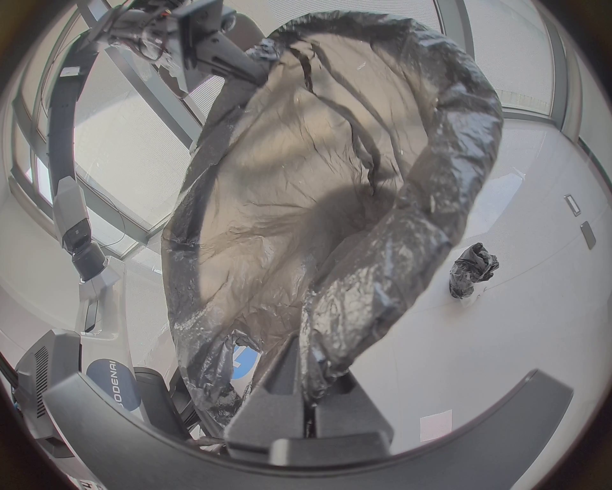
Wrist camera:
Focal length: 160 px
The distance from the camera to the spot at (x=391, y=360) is 331 millimeters.
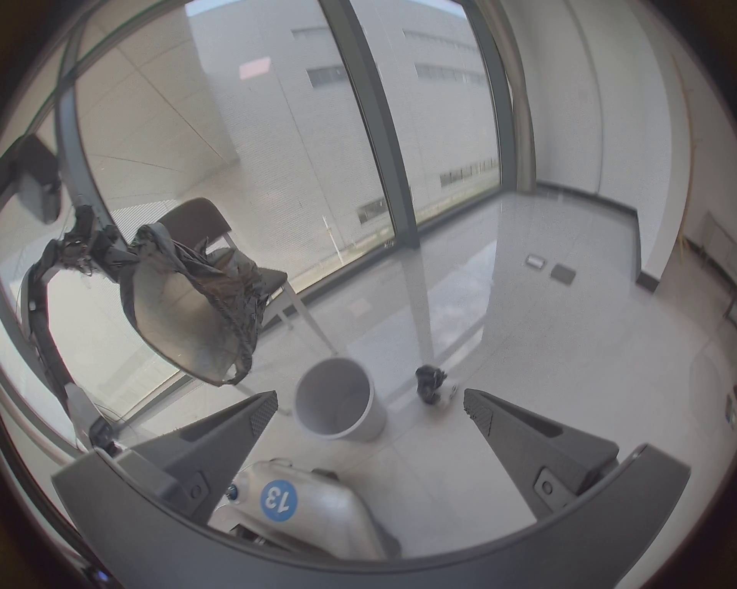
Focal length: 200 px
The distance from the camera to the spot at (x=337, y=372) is 574 millimeters.
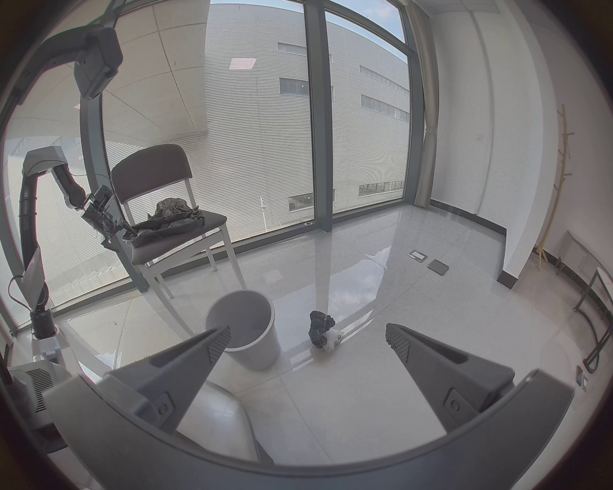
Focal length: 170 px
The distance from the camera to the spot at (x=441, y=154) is 1592 millimeters.
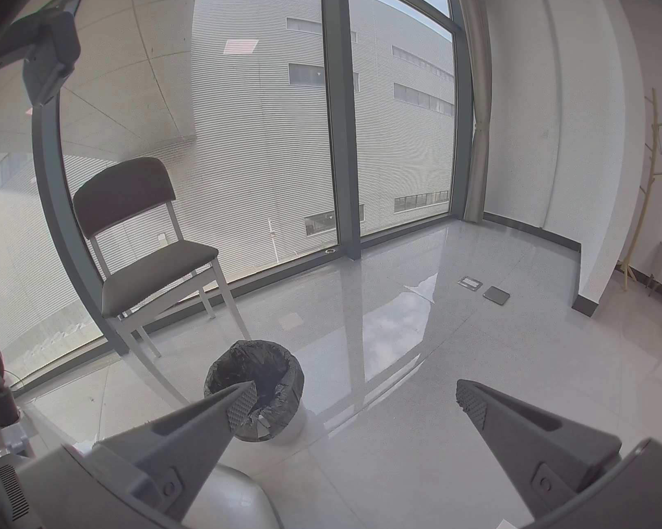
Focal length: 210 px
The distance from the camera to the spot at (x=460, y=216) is 2031 millimeters.
